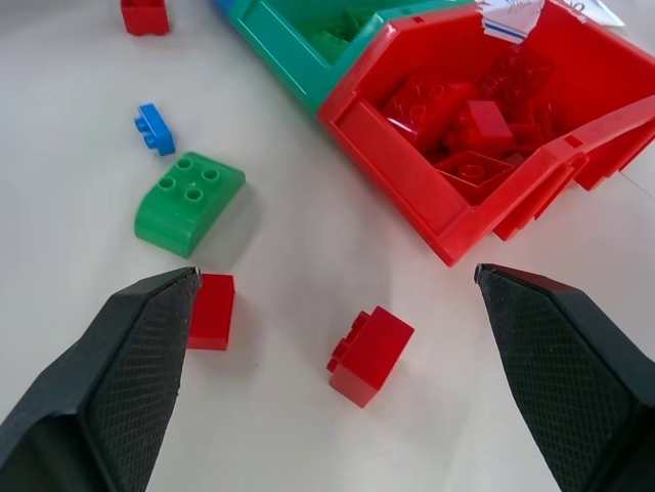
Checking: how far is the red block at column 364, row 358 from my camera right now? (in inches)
Roughly 6.6 in.
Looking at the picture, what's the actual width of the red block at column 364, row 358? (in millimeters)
Roughly 25 mm.
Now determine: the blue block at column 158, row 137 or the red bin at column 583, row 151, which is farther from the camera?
The blue block.
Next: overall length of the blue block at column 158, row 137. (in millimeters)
Roughly 32 mm.
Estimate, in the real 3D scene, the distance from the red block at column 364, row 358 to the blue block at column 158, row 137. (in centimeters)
Roughly 17.2 cm.
